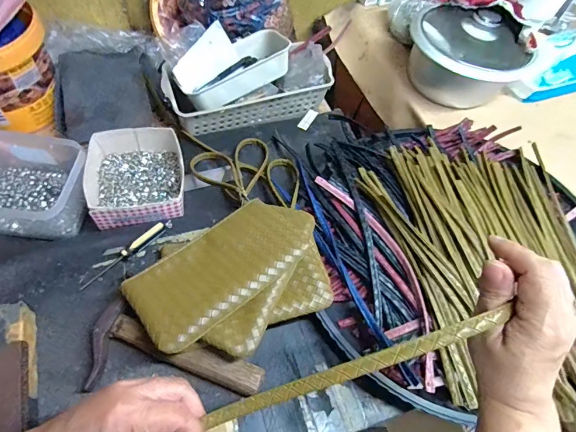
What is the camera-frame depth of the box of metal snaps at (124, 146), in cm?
53.8
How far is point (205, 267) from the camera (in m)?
0.41
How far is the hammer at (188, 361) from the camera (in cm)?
40.1
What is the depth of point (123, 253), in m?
0.47
